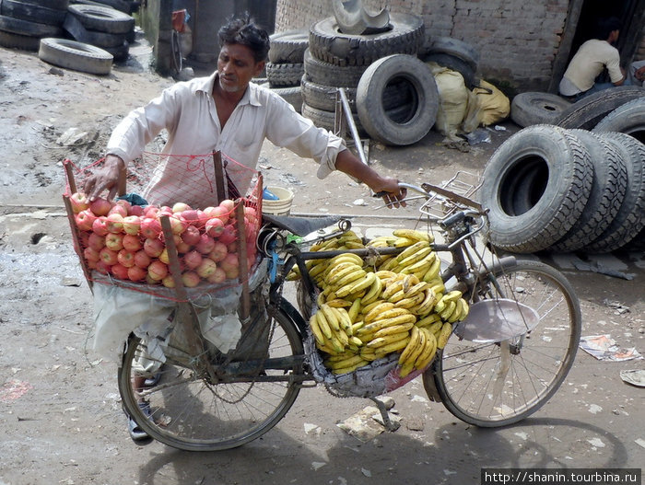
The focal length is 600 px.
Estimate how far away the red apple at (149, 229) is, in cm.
239.3
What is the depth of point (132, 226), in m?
2.359
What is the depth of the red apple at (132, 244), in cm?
239.6
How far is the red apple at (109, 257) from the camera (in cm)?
244.9
